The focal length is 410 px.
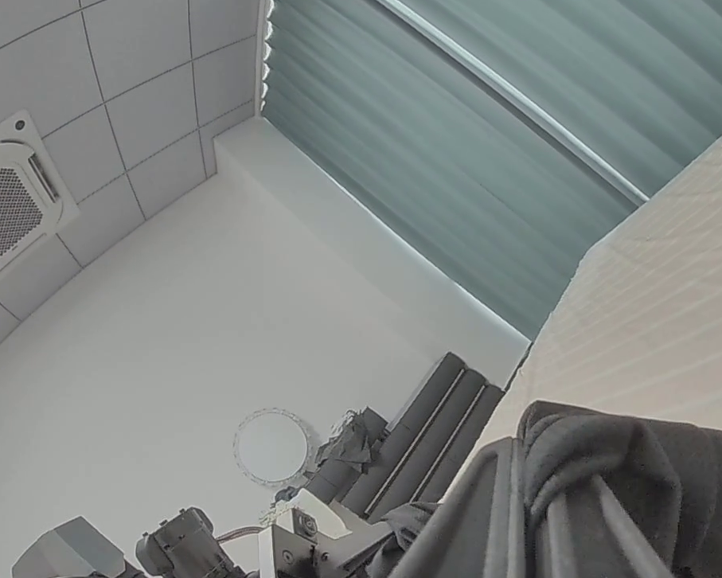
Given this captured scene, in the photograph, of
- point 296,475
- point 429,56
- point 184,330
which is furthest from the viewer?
point 184,330

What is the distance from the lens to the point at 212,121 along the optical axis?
308.8 centimetres

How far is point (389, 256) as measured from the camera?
10.061 ft

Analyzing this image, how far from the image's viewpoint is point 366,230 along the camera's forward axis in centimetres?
312.2

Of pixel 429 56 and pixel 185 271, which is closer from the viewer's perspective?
pixel 429 56

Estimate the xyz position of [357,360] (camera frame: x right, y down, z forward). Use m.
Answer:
(-0.038, 0.505, 3.042)

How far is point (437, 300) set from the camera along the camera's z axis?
2985 mm

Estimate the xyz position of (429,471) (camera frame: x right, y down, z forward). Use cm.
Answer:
(36.5, 113.5, 248.9)

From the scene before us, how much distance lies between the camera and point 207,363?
295.0cm

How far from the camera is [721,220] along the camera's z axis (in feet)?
2.122

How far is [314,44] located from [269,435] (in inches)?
98.14

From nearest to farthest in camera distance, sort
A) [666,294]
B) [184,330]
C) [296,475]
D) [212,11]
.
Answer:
[666,294]
[212,11]
[296,475]
[184,330]

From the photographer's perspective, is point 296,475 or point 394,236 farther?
point 394,236

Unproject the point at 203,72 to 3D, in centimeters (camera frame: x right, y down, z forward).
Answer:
(-114.3, -137.2, 262.8)

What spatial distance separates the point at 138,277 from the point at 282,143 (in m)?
1.491

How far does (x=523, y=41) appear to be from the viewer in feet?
4.873

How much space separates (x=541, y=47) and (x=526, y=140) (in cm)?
48.8

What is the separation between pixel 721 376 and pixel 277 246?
3.156 meters

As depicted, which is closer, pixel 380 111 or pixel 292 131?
pixel 380 111

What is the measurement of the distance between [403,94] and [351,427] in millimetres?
1950

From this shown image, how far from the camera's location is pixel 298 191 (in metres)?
3.178

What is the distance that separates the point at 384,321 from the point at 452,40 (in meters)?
2.019

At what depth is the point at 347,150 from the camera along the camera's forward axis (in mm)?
2892
